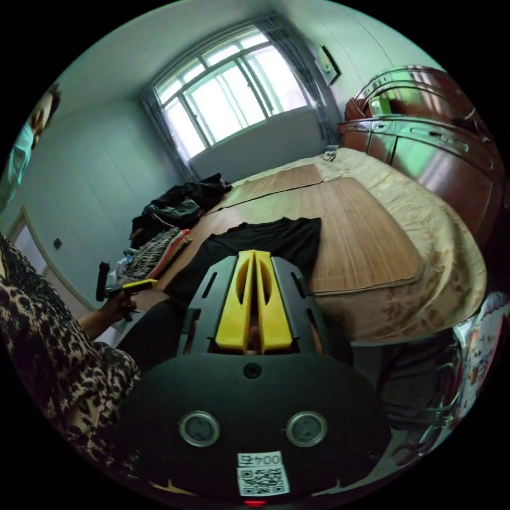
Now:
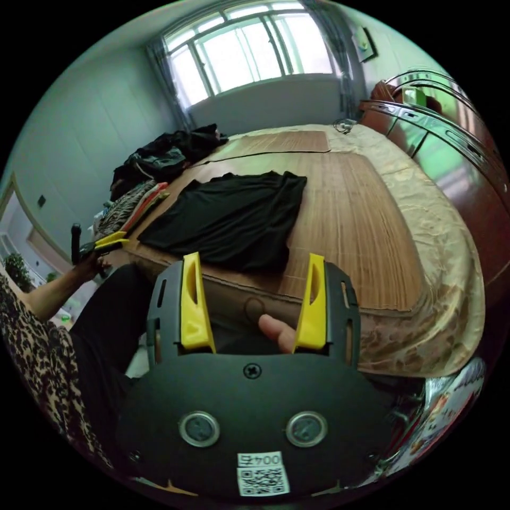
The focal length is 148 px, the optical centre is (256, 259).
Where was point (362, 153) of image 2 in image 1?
[349, 176]
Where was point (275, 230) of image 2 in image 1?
[299, 250]
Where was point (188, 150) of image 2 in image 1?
[201, 200]
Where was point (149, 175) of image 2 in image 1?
[168, 223]
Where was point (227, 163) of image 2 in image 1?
[238, 209]
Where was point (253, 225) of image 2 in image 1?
[281, 251]
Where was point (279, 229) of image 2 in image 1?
[302, 250]
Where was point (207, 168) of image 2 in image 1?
[222, 215]
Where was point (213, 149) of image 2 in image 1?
[221, 196]
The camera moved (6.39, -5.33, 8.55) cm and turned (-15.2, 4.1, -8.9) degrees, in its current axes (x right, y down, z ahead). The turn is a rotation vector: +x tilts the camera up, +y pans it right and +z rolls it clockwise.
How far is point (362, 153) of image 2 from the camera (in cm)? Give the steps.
In image 1: (349, 176)
Lens distortion: too large to triangulate
Estimated depth ≈ 51.3 cm
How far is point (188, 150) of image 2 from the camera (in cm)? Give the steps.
In image 1: (201, 200)
Lens distortion: too large to triangulate
Estimated depth ≈ 91.2 cm
